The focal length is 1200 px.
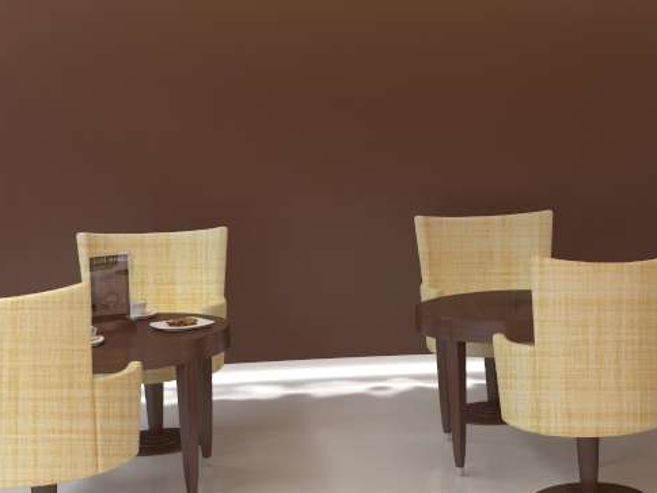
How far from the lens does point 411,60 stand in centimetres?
710

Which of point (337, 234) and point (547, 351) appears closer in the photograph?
point (547, 351)

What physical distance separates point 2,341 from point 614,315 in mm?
2073

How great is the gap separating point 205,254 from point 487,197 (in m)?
1.86

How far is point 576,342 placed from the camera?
4270 mm

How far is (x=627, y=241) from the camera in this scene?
698 cm

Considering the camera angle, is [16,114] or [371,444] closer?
[371,444]

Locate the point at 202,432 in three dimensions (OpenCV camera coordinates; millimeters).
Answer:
(-550, 825, 5533)

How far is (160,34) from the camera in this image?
713cm

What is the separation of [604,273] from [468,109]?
303 centimetres

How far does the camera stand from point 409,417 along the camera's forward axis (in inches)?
244

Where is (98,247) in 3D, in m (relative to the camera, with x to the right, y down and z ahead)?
(-1.13, 0.00, 6.16)

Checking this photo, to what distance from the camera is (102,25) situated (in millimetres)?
7109

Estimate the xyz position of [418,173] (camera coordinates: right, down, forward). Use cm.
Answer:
(54, -44, 717)

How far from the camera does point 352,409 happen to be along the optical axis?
6.45 meters

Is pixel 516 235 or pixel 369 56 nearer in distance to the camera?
pixel 516 235

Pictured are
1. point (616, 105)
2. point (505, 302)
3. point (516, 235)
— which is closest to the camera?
point (505, 302)

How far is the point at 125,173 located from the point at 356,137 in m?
1.36

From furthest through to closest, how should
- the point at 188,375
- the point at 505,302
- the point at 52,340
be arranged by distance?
the point at 505,302, the point at 188,375, the point at 52,340

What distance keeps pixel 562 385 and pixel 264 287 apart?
322 centimetres

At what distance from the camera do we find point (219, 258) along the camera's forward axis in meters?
6.09

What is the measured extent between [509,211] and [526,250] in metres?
0.82

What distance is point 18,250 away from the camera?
23.7 feet
